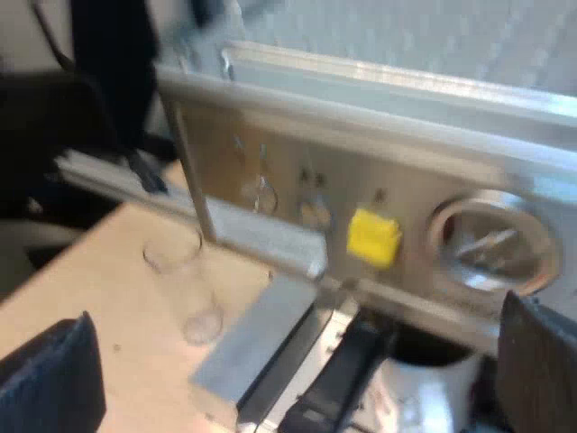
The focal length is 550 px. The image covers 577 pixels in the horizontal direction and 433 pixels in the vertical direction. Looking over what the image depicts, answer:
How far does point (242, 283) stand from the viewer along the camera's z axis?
1.986 ft

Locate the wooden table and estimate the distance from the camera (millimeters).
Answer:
[99, 299], 617 millimeters

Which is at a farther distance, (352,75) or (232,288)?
(232,288)

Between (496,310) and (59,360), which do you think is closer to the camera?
(59,360)

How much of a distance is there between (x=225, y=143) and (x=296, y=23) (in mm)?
101

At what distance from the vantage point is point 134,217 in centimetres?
72.0

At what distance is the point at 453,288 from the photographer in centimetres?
22.1

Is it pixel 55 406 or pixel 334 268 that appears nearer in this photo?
pixel 55 406

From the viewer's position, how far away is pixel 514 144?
181 mm

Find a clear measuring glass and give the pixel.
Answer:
(185, 289)

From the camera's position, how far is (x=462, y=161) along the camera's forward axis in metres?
0.19

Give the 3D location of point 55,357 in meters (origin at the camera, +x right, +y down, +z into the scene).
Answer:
(-0.037, 0.020, 0.085)

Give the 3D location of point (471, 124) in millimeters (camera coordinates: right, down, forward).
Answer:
(64, -38, 203)

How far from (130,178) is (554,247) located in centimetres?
71.5

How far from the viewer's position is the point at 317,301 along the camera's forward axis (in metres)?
0.51

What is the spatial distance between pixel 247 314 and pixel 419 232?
1.041 ft

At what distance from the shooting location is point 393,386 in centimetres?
33.6

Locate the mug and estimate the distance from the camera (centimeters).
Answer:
[424, 396], 33.8 centimeters

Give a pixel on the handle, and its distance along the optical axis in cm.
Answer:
(347, 374), 27.8 cm

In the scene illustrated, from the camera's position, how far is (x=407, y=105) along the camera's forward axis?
0.710ft

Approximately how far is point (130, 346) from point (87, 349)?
0.49 metres
